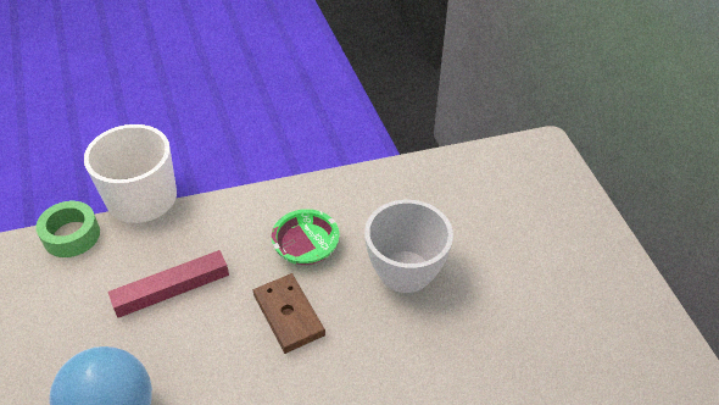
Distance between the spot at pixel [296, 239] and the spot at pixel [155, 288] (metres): 0.13
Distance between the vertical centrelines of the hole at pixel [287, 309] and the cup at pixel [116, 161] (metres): 0.19
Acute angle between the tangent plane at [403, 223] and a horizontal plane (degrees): 77
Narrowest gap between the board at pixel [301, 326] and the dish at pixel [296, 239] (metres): 0.01
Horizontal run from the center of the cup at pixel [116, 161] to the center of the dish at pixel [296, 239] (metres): 0.16
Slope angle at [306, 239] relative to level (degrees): 0
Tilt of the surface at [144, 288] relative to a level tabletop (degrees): 2
